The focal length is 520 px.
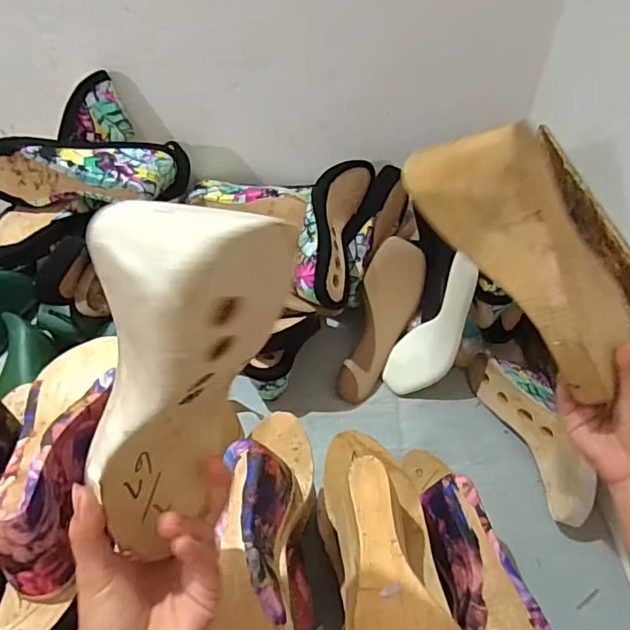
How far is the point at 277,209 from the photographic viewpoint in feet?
2.445

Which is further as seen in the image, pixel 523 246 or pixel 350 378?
pixel 350 378

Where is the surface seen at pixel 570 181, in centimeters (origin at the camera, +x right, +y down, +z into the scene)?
(31.2, -16.3, 63.9)

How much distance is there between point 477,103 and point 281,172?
312 mm

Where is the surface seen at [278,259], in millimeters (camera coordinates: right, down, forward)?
(-14, -21, 199)

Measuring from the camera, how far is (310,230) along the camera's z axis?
27.56 inches

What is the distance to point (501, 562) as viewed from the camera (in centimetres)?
47.1

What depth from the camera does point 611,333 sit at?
1.244 feet

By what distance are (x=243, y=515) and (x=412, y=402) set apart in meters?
0.367

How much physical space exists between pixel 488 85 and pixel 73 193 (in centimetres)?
59.1

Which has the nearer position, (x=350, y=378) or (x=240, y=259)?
(x=240, y=259)

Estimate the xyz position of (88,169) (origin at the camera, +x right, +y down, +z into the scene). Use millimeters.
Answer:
(-273, -176, 629)

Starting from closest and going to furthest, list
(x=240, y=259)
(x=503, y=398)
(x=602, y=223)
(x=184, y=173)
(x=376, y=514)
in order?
(x=240, y=259)
(x=376, y=514)
(x=602, y=223)
(x=503, y=398)
(x=184, y=173)

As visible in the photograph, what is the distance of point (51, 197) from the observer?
0.645 metres

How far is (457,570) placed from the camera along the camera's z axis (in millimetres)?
486

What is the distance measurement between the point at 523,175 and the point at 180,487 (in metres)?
0.297

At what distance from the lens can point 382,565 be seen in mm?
371

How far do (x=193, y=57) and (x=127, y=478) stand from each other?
642 mm

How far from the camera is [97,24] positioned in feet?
2.235

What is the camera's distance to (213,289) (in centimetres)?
18.1

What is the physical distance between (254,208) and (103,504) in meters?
0.540

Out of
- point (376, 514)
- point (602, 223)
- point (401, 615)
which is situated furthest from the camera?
point (602, 223)

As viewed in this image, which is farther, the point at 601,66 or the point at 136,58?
the point at 136,58
